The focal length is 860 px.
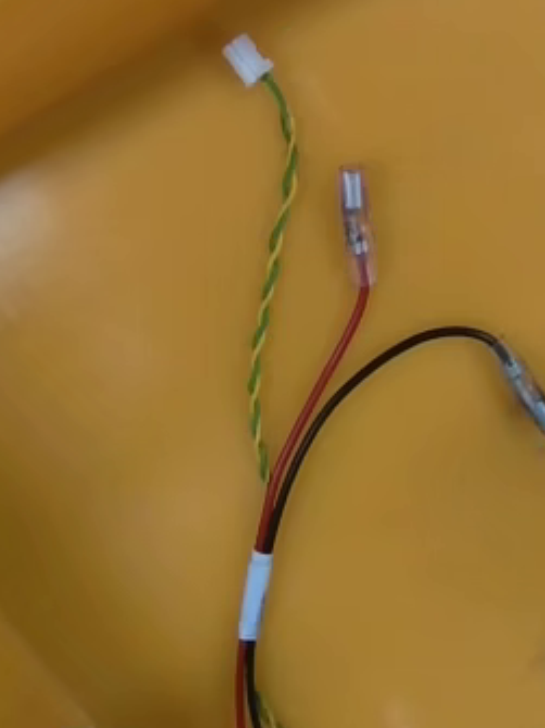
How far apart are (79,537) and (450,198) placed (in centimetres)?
10.8

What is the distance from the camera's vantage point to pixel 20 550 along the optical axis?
196 millimetres

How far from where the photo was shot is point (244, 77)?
15.5 cm

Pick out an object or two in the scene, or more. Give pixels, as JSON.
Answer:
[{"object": "cable", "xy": [255, 598]}]

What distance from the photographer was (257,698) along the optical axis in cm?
20.3

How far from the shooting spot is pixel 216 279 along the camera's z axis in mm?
171

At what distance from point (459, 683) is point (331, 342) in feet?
0.29

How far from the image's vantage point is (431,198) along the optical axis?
0.533ft

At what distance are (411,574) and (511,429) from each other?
40mm

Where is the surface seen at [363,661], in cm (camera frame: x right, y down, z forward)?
(2.1, 6.9, 19.8)

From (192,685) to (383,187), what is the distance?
4.83 inches

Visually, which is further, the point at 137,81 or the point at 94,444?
the point at 94,444

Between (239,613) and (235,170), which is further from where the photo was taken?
(239,613)

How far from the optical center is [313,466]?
18.3 centimetres

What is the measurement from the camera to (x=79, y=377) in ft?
0.59

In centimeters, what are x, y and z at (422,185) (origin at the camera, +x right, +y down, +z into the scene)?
(2.9, -3.4, 16.2)

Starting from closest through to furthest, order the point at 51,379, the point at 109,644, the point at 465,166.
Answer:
the point at 465,166 → the point at 51,379 → the point at 109,644

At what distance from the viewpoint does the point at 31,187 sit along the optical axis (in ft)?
0.55
